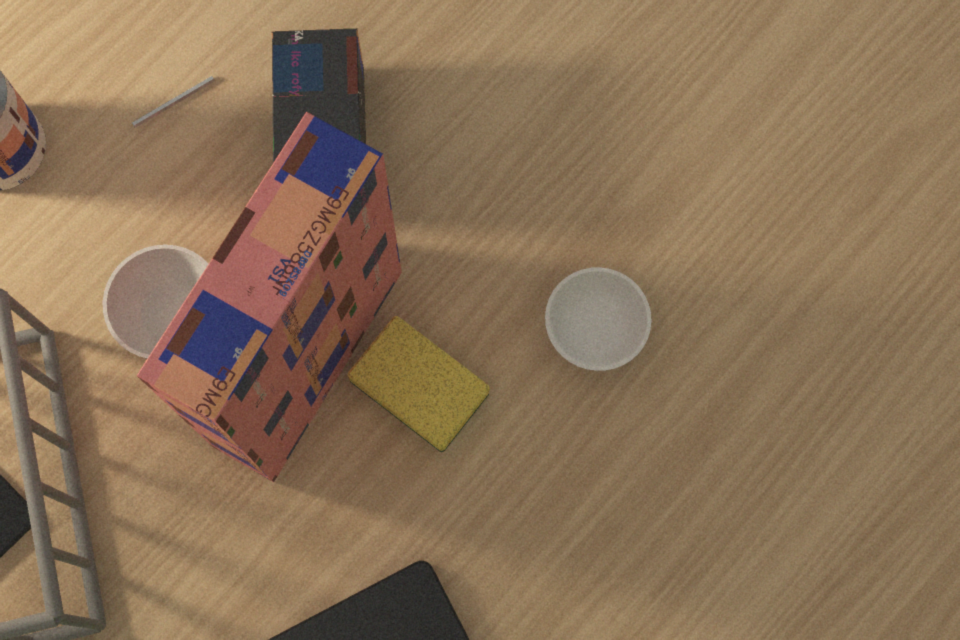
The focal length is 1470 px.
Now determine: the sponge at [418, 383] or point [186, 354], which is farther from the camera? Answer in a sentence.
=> Comparing point [186, 354] and the sponge at [418, 383], the more distant object is the sponge at [418, 383].
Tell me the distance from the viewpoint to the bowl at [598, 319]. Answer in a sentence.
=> From where the picture was taken, the bowl at [598, 319] is about 1.13 m away.
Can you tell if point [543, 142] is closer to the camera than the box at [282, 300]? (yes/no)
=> no
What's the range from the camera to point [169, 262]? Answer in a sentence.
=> The z-distance from the camera to point [169, 262] is 1.13 m.
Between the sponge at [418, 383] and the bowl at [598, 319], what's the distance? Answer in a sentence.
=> The vector from the sponge at [418, 383] to the bowl at [598, 319] has a length of 0.15 m.
